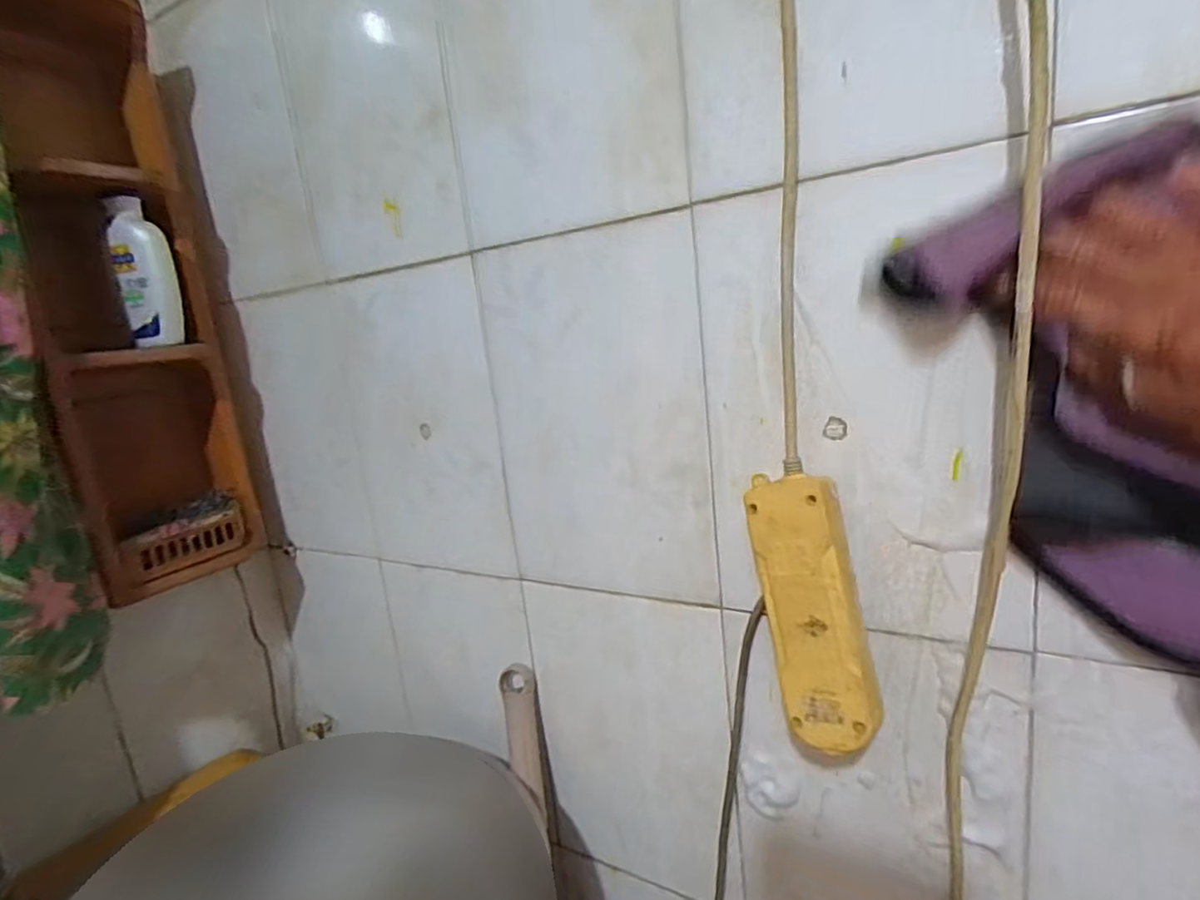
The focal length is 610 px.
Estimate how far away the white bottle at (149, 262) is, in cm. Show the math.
Endpoints: (121, 195), (166, 346)
Real span ≈ 15.2 cm
Apparent span = sqrt((166 - 121)^2 + (346 - 195)^2) = 158 px
Distance = focal length * real span / apparent span = 610 * 15.2 / 158 = 58.7 cm
